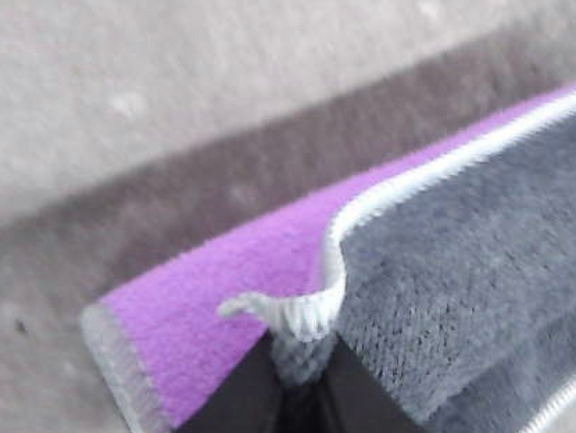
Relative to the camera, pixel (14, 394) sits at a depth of 165 millimeters.
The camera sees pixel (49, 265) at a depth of 174 millimeters.
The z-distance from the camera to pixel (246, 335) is 157 millimeters.
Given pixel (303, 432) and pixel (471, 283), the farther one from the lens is pixel (471, 283).
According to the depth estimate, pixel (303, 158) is 211 millimeters from the camera.
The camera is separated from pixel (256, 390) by 97 millimeters.
